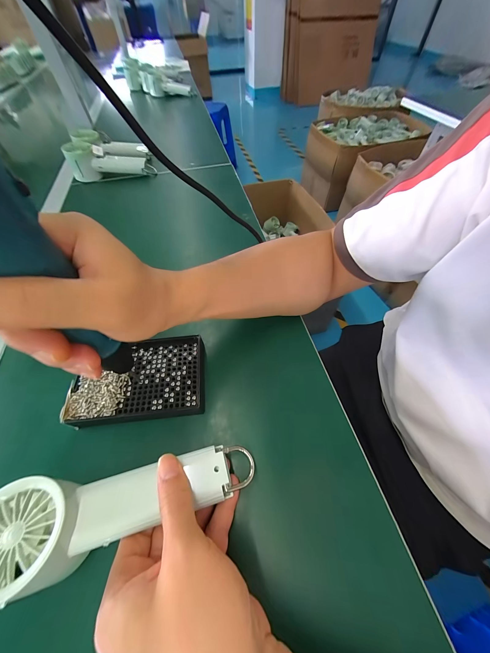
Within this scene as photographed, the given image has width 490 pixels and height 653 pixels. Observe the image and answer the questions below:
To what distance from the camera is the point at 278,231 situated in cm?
131.5

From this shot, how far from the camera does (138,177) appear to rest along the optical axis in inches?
22.06

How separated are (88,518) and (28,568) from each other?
0.033 metres

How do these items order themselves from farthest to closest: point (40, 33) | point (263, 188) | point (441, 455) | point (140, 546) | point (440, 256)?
1. point (263, 188)
2. point (40, 33)
3. point (441, 455)
4. point (440, 256)
5. point (140, 546)

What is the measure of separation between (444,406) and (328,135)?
2.007 metres

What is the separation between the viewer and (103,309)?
0.117 m

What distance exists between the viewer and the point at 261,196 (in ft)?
3.813

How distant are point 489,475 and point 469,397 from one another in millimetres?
72

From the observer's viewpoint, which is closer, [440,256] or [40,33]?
[440,256]

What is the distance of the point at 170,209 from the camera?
0.694 metres

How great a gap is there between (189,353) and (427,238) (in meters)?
0.266

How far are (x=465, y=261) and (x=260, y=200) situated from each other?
1.158m

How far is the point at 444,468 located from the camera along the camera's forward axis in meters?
0.253

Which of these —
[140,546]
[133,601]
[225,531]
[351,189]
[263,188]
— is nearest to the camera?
[133,601]

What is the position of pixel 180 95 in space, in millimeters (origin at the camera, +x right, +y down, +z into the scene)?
(-281, -1012, 992)

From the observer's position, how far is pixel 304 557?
23.3 cm

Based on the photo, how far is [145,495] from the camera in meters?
0.173

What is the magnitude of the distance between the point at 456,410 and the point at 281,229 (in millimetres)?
1251

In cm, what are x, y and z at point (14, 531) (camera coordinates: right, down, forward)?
(-15.0, 13.4, 14.7)

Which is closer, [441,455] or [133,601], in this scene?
[133,601]

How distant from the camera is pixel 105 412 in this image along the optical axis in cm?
23.1

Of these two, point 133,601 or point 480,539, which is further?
point 480,539

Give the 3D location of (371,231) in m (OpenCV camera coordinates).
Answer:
(0.132, -0.099, 0.235)
